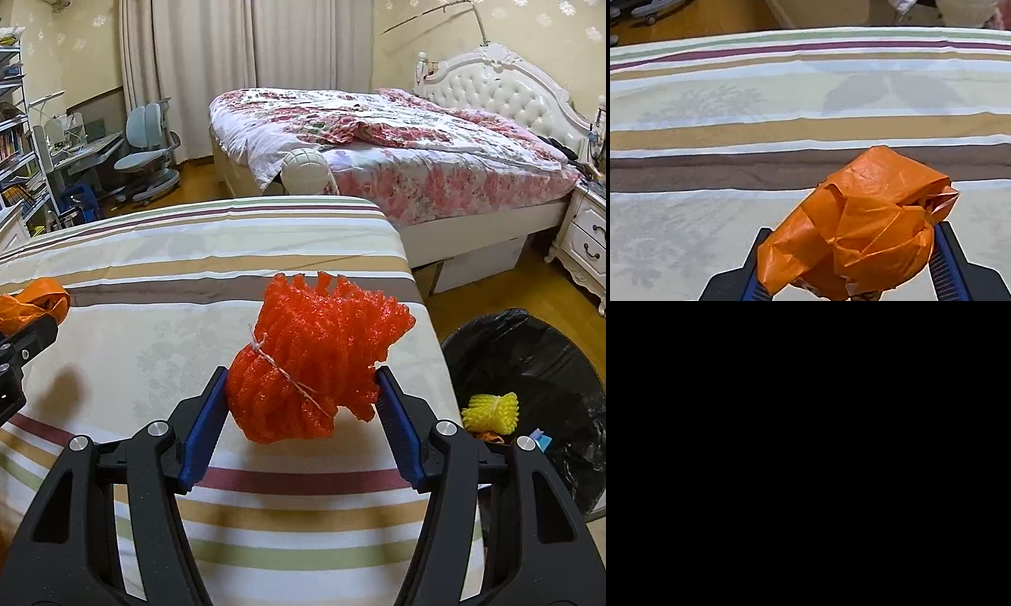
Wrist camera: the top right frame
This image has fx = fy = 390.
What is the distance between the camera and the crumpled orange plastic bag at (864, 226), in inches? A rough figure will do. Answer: 4
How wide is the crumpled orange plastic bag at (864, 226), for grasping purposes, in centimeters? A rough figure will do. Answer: 3
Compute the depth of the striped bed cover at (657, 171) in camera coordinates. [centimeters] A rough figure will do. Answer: 22
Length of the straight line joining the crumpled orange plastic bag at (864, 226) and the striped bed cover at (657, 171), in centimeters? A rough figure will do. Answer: 17
